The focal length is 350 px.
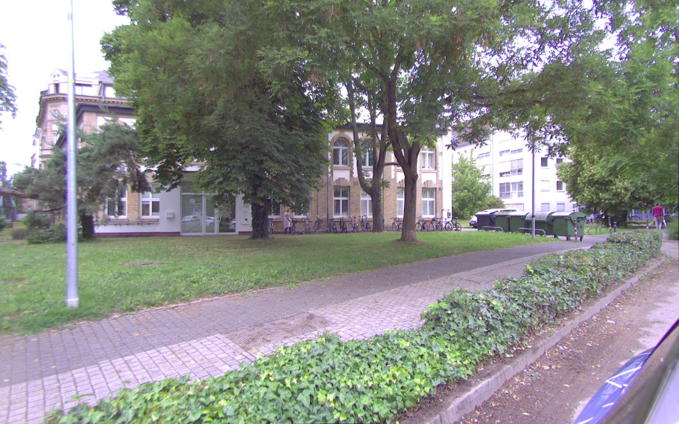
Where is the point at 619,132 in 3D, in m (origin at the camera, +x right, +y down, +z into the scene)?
(5.86, -1.49, 7.23)

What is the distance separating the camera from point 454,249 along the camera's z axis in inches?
444

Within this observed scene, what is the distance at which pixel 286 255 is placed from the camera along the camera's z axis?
9.94 m

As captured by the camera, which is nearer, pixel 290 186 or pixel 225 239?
pixel 290 186

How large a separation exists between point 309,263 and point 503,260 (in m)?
5.07

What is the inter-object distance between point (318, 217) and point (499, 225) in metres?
12.0

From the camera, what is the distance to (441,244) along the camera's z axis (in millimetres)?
12686

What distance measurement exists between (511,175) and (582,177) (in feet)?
63.4

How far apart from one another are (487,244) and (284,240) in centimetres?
839

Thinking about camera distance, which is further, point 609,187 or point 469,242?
point 609,187

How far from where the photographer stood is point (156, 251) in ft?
40.1

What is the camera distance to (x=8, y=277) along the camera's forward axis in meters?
7.06

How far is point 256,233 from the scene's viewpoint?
16657mm

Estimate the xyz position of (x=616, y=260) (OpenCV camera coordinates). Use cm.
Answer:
(536, 96, 668)

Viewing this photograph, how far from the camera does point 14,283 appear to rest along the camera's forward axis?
20.9ft

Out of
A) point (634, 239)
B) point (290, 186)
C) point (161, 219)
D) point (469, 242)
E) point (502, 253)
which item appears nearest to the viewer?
point (634, 239)

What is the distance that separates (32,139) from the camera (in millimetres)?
67520

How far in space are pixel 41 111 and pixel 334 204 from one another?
1886 inches

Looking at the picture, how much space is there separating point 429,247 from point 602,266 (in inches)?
243

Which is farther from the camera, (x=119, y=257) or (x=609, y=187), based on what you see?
(x=609, y=187)

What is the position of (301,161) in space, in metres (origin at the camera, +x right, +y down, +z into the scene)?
(-1.17, -1.56, 12.19)

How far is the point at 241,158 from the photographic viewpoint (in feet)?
33.9

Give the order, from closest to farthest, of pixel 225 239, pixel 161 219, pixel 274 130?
pixel 274 130 < pixel 225 239 < pixel 161 219
